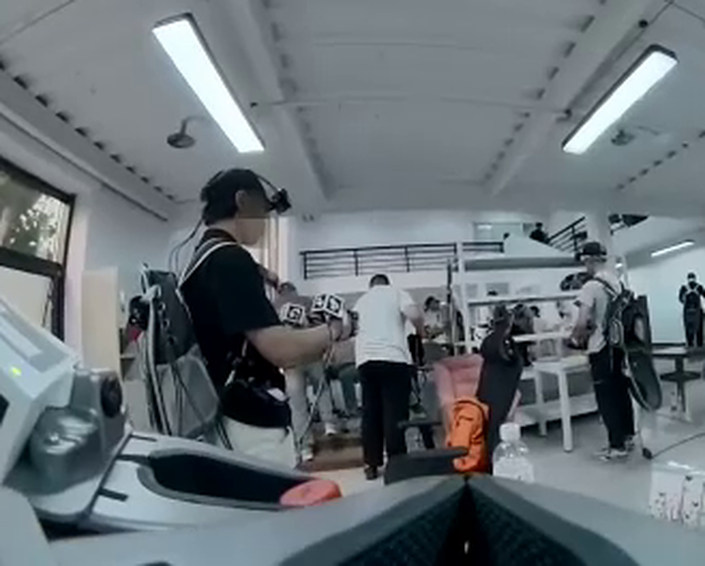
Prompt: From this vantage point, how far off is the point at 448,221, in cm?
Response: ~451.9 cm.

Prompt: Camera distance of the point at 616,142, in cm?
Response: ~188.4 cm.

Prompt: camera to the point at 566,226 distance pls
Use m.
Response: ~4.002 m.

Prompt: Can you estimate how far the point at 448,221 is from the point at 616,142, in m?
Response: ~2.717 m.

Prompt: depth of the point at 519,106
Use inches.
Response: ~85.8 in.

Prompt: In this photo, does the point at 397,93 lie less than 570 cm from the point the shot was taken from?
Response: Yes.

